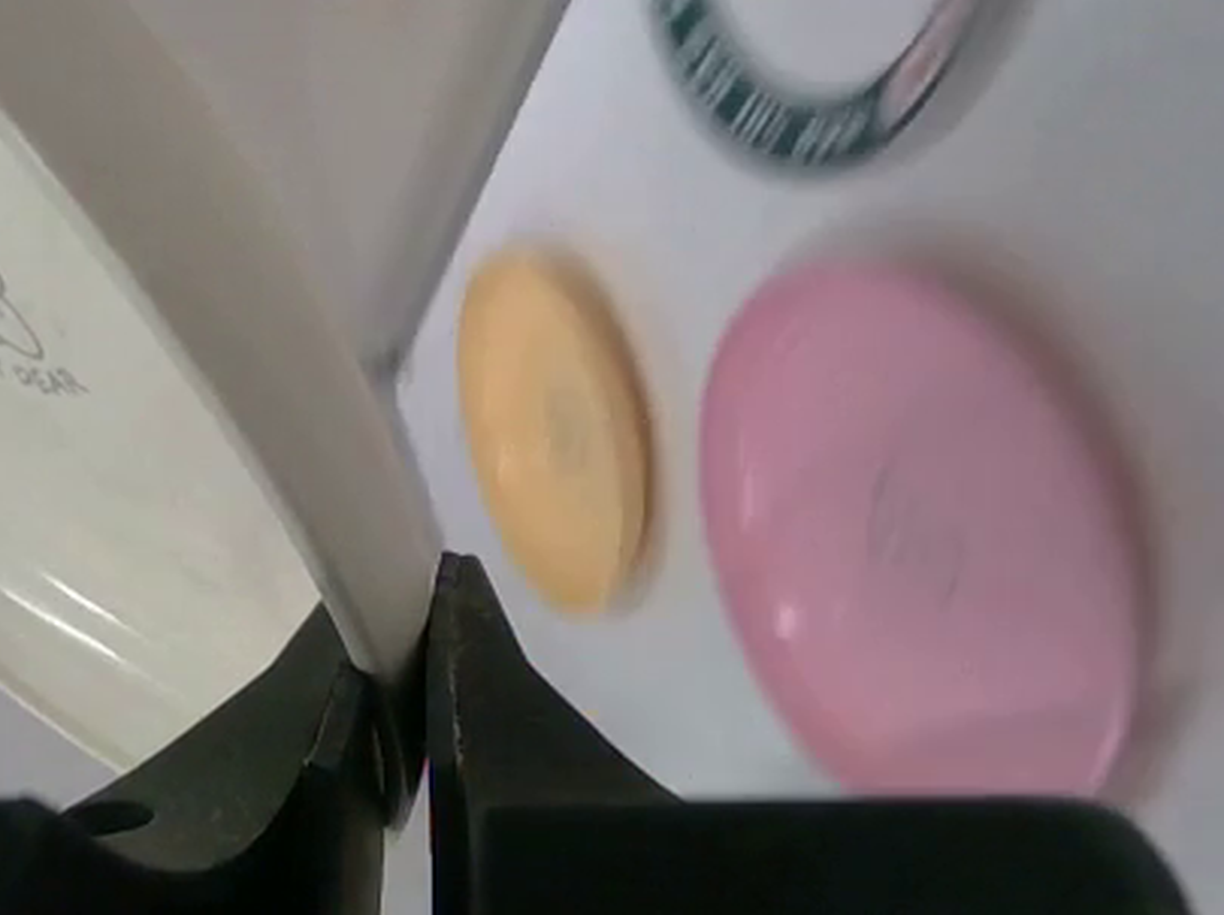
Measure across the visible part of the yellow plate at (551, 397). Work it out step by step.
True span ≈ 20.2 cm
Edges: (524, 252), (589, 612)
Span in the image = √((589 - 524)² + (612 - 252)²) = 366 px
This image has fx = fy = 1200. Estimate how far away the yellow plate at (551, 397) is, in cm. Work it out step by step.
Distance = focal length · true span / span in the image = 1200 · 20.2 / 366 = 66.2 cm
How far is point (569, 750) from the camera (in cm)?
8.5
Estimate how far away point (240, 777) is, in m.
0.080
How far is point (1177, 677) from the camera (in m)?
0.316
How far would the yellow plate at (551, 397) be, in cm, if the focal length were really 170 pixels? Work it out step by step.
Distance = focal length · true span / span in the image = 170 · 20.2 / 366 = 9.4 cm
